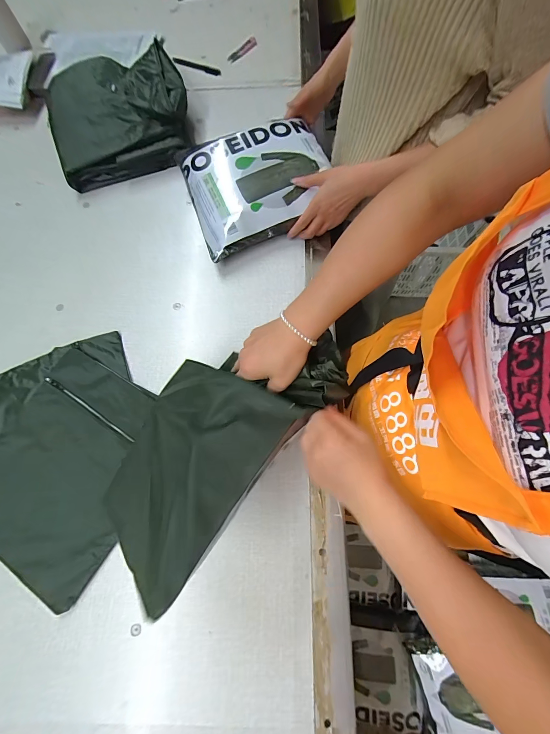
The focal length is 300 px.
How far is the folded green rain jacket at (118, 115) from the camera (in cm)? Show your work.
Opposite edges: (51, 137), (187, 95)
Real span ≈ 30.8 cm
Span in the image = √((187 − 51)² + (137 − 95)²) = 142 px
Depth = focal length × real span / span in the image = 300 × 30.8 / 142 = 65.1 cm
